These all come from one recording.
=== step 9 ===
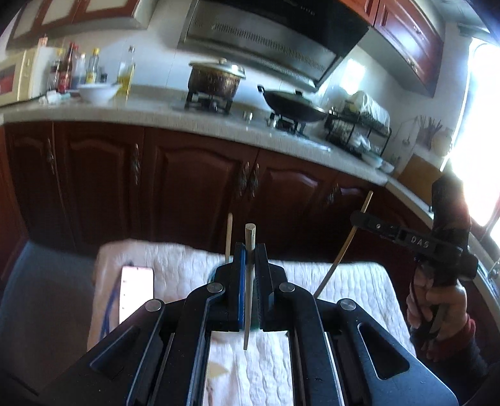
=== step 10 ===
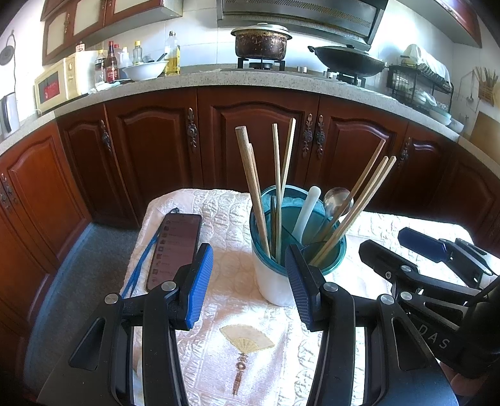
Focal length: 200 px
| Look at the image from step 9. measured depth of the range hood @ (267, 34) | 744 millimeters |
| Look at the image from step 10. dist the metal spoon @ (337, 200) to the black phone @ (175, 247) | 262 millimeters |
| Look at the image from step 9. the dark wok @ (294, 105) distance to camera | 769 millimeters |
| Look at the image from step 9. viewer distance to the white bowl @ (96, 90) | 432 millimeters |
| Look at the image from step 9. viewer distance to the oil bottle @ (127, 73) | 641 millimeters |
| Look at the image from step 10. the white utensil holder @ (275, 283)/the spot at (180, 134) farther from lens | the spot at (180, 134) |
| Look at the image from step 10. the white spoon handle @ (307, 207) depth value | 223 millimeters |
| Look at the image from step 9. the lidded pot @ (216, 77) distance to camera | 627 millimeters |
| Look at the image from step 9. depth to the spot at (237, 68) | 652 millimeters |
